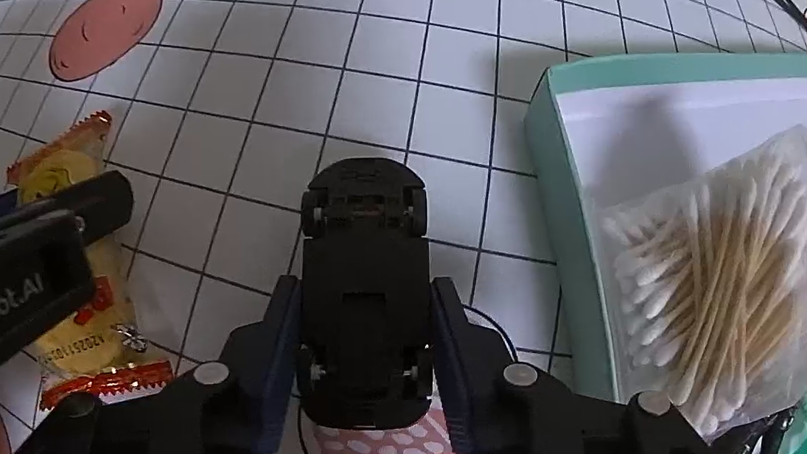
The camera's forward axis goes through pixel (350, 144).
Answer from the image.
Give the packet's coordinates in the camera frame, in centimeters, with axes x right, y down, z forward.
(-10.4, -0.1, 13.7)
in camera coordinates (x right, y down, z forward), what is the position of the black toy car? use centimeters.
(0.1, 1.9, 12.0)
